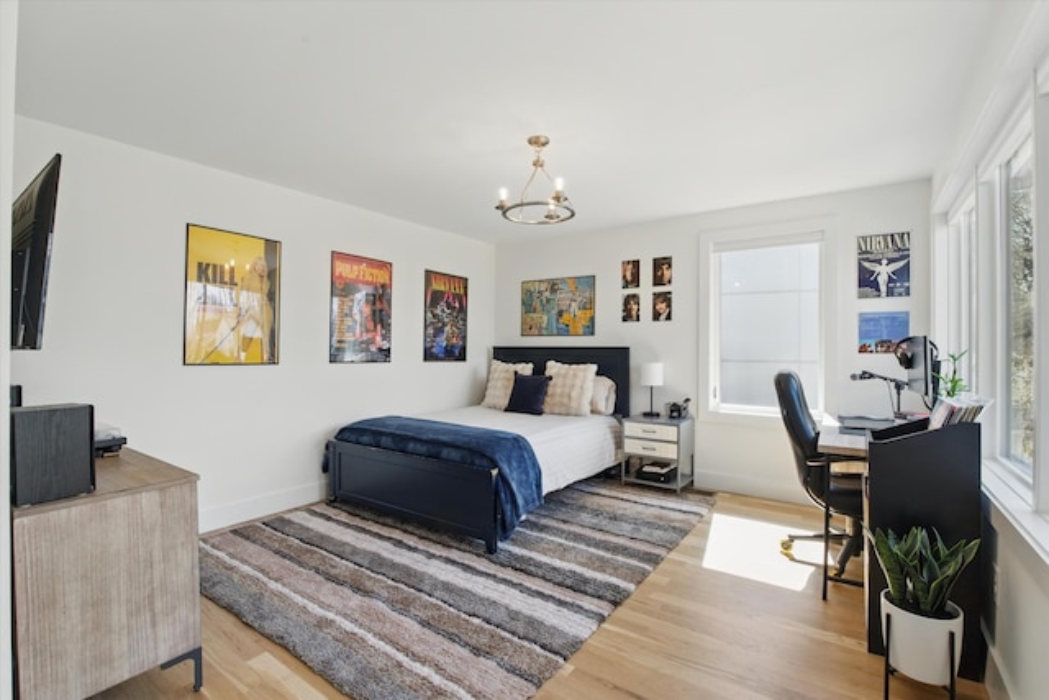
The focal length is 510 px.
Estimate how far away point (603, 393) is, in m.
4.680
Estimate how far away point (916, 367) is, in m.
2.795
